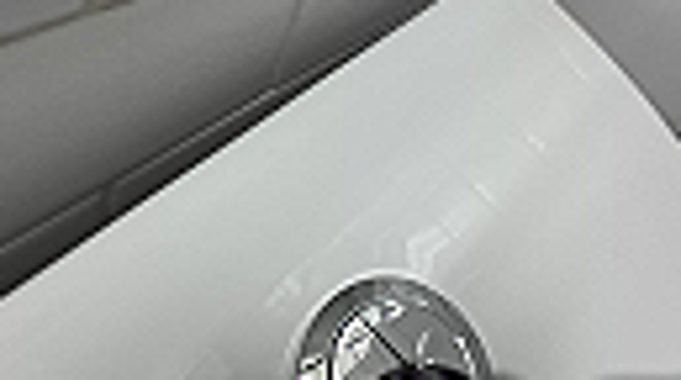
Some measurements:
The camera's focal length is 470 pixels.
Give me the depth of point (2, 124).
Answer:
About 17.3 cm.
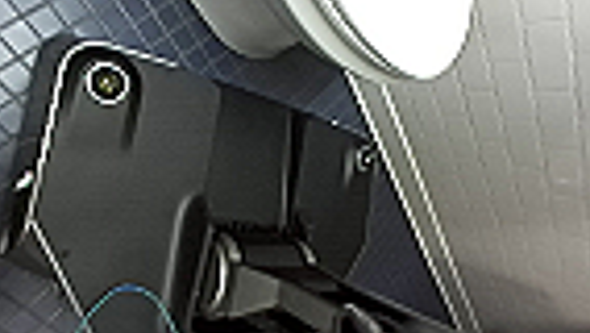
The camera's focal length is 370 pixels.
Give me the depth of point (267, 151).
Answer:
About 69.9 cm.
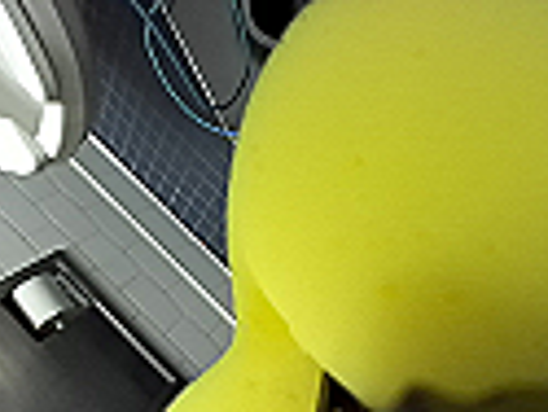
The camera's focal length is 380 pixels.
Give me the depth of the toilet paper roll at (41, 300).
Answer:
About 83.9 cm.
